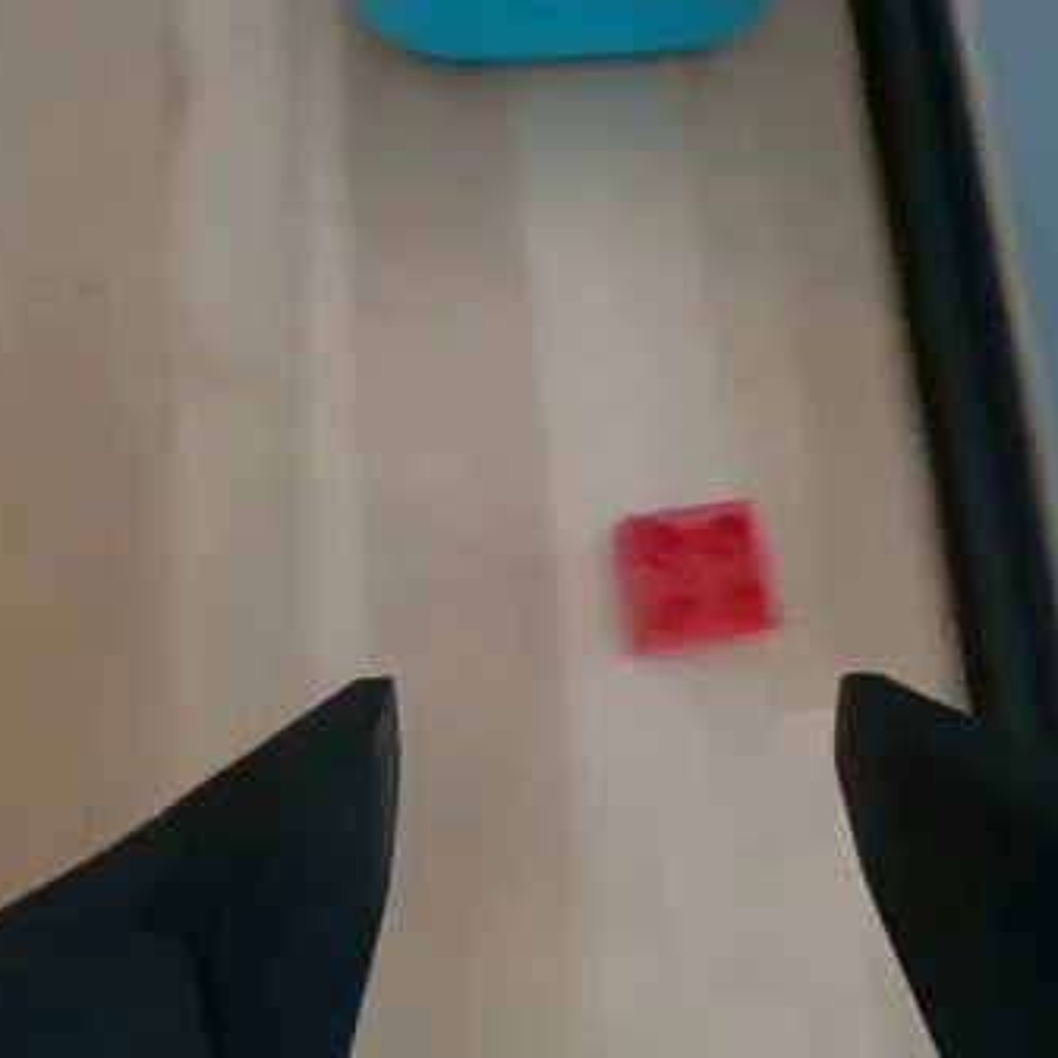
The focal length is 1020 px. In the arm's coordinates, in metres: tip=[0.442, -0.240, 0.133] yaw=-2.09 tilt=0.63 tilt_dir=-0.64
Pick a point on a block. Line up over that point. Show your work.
Block: at (691, 584)
Spot straight below the gripper: (531, 794)
Offset right in the picture ≈ 0.036 m
Offset up in the picture ≈ 0.048 m
Picture right, in the arm's axes = (cos(yaw), sin(yaw)) = (cos(-2.09), sin(-2.09)) = (-0.496, -0.868)
Picture up, in the arm's axes = (-sin(yaw), cos(yaw)) = (0.868, -0.496)
Move = offset right × picture right + offset up × picture up = 0.036 × (-0.496, -0.868) + 0.048 × (0.868, -0.496) = (0.024, -0.055) m
Goal = tip + move = (0.442, -0.240) + (0.024, -0.055) = (0.466, -0.295) m
Distance to move = √(0.024² + (-0.055)²) = 0.060 m
Already lined up (within 0.02 m)? 0.060 ≥ 0.02, so no
